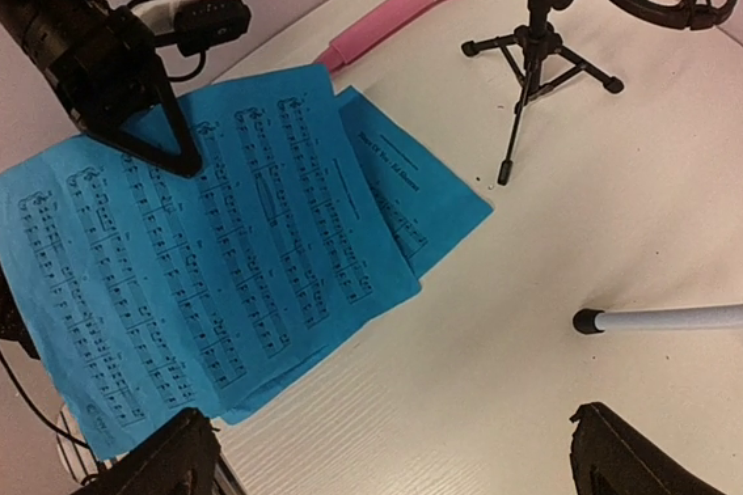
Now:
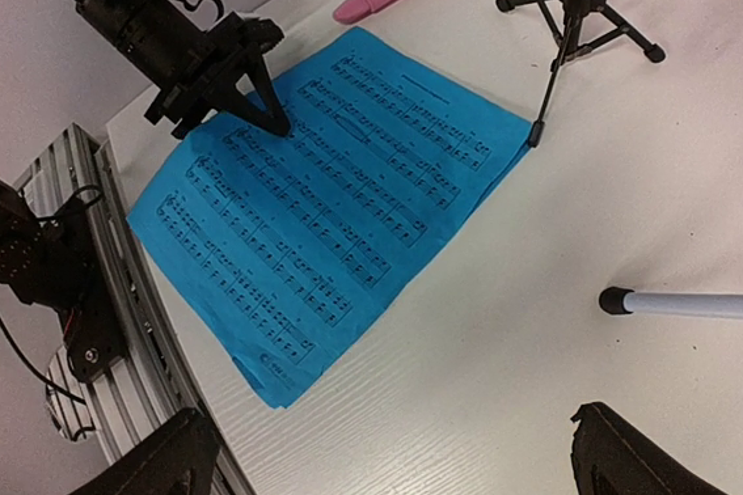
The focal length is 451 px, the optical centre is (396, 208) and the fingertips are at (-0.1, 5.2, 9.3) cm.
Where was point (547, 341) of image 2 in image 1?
[526, 363]
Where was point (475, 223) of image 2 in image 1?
[449, 261]
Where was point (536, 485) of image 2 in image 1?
out of view
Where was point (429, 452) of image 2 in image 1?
[426, 473]
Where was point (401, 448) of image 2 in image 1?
[401, 471]
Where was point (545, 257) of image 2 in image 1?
[519, 286]
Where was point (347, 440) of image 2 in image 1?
[350, 468]
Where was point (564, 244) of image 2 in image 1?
[536, 272]
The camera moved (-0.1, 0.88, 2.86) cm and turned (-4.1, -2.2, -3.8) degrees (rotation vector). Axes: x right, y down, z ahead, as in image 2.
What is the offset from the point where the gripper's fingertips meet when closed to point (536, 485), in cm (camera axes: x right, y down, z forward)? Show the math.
In image 1: out of view, so can't triangulate
Depth ≈ 26.3 cm
Right of the camera ≈ 9.8 cm
Down from the camera ≈ 19.2 cm
Offset = (right, down, depth) - fingertips = (9.8, 19.2, 26.3) - (-0.1, 5.2, 9.3) = (9.9, 14.0, 17.0) cm
Between the fingers? no
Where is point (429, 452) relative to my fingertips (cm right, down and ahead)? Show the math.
In image 1: (426, 473)
Lens distortion: too large to triangulate
Depth ≈ 28.6 cm
Right of the camera ≈ 2.3 cm
Down from the camera ≈ 17.2 cm
Offset = (right, down, depth) - fingertips = (2.3, 17.2, 28.6) - (-0.1, 5.2, 9.3) = (2.4, 12.0, 19.3) cm
Between the fingers? no
